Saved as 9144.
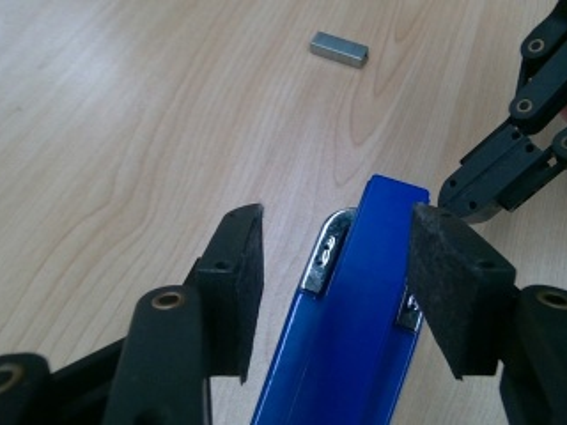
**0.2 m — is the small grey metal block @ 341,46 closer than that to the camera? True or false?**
false

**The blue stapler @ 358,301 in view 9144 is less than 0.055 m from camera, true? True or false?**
false

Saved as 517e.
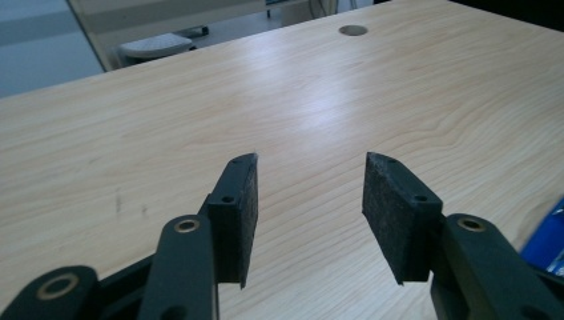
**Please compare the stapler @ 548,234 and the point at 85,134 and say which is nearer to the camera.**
It looks like the stapler @ 548,234 is nearer.

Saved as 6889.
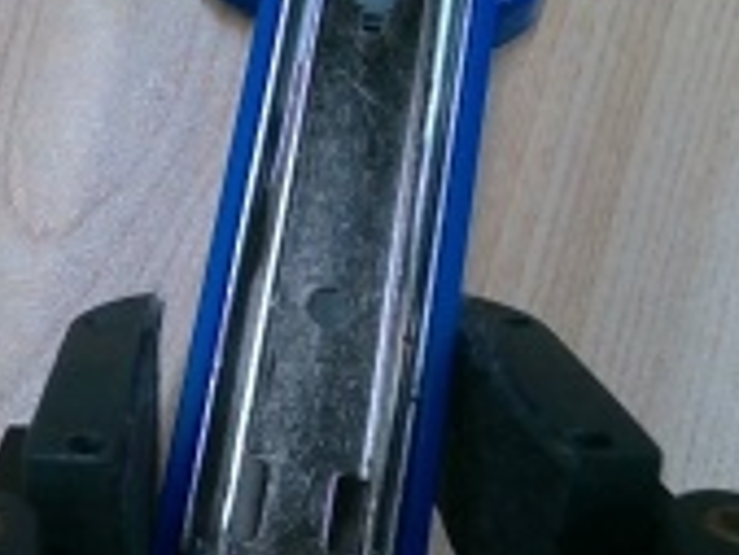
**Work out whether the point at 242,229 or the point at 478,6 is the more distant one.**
The more distant is the point at 478,6.

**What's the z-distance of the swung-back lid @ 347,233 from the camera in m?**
Looks like 0.083 m.

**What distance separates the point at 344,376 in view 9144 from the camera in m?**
I'd say 0.117 m.

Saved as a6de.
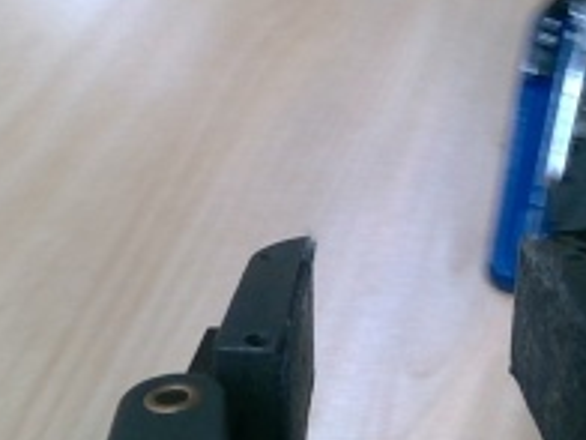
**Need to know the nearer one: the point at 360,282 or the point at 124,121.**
Should be the point at 360,282.

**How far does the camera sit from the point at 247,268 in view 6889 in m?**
I'd say 0.080 m.

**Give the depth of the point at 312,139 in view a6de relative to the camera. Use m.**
Its depth is about 0.278 m.

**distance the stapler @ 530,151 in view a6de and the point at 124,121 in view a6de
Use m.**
Roughly 0.177 m.

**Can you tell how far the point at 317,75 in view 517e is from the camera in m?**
Around 0.389 m.

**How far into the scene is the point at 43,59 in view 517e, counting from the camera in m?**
I'd estimate 1.030 m.

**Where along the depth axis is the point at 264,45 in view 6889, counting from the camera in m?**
Depth: 0.086 m.

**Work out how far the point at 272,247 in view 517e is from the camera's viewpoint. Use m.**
I'd say 0.213 m.

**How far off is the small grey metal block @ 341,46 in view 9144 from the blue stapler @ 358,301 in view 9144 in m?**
Roughly 0.178 m.

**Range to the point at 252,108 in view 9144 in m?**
Depth: 0.234 m.

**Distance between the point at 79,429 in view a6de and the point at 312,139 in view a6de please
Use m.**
~0.146 m

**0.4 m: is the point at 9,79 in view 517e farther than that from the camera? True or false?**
true

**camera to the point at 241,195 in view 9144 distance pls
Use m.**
Maybe 0.209 m.

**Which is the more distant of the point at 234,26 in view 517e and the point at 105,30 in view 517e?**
The point at 234,26 in view 517e, it's more distant.

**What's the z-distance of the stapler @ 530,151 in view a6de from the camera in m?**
Maybe 0.240 m.

